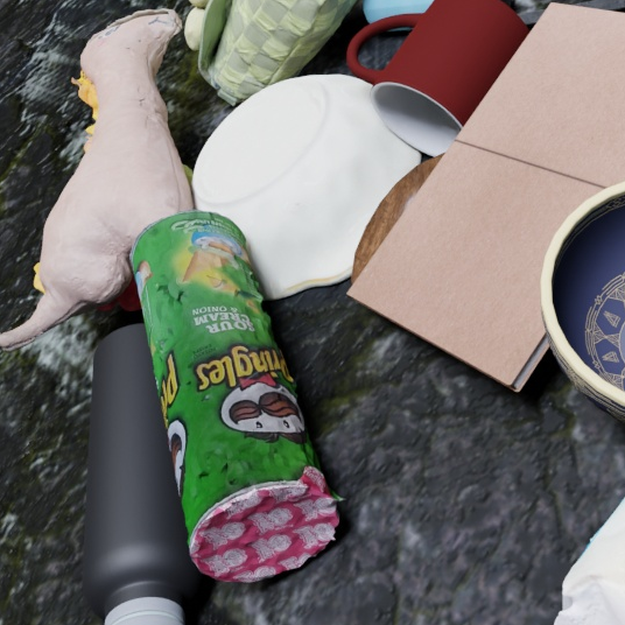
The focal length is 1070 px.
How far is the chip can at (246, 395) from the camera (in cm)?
58.4
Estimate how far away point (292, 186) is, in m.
0.695
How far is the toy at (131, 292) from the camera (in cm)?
78.3
